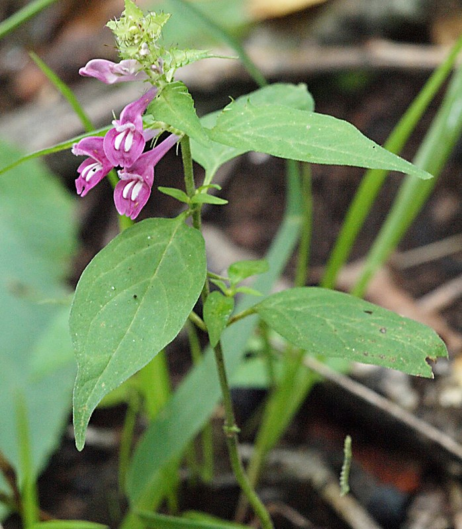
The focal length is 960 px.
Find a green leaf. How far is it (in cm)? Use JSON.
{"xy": [204, 379], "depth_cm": 28.5}
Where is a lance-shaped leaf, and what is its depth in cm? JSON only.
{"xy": [132, 307], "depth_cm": 20.3}
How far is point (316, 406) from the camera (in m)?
0.361
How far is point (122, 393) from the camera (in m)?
0.357
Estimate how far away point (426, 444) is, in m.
0.315
